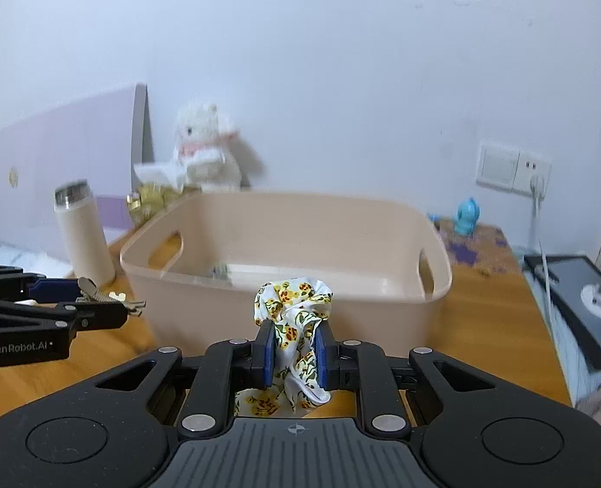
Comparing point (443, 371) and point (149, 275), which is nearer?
point (443, 371)

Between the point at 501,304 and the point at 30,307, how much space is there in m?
0.505

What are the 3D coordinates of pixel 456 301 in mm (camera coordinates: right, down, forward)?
(211, 77, 395)

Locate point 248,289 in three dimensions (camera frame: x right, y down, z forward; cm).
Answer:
(-3.7, 3.2, 22.5)

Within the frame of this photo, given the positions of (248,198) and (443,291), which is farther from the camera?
(248,198)

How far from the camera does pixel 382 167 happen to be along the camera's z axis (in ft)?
2.105

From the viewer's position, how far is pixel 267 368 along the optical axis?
0.094 metres

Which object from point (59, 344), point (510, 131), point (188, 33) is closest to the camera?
point (59, 344)

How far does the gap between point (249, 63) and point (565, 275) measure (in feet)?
2.612

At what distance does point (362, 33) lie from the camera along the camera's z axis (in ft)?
1.714

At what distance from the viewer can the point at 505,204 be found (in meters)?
0.588

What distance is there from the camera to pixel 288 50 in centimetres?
57.8

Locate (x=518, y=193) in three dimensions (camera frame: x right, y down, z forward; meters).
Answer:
(0.464, -0.111, 0.568)

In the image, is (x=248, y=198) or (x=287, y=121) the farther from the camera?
(x=287, y=121)

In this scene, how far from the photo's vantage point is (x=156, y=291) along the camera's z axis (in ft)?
0.810

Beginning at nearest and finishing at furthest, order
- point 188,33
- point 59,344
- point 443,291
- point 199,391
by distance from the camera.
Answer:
point 199,391 → point 59,344 → point 443,291 → point 188,33

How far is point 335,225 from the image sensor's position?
41.1 centimetres

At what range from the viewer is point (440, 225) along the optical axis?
60.2cm

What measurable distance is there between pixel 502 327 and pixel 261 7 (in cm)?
72.2

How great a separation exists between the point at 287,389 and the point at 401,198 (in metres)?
0.601

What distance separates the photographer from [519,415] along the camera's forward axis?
0.050 m

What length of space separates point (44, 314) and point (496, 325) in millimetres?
452

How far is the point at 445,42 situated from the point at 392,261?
0.445 metres
